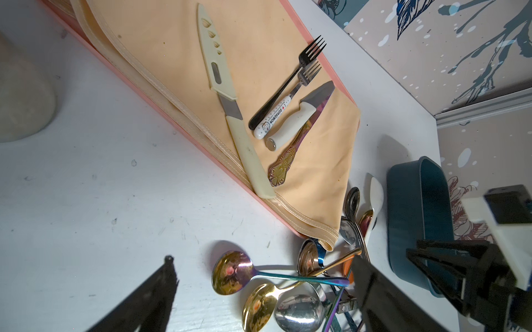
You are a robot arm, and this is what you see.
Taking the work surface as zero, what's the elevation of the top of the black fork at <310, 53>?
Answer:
2.0 centimeters.
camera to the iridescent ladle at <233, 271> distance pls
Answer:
18.6 centimeters.
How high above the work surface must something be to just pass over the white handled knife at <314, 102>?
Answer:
2.3 centimeters.
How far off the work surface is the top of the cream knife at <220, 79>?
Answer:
1.8 centimeters.
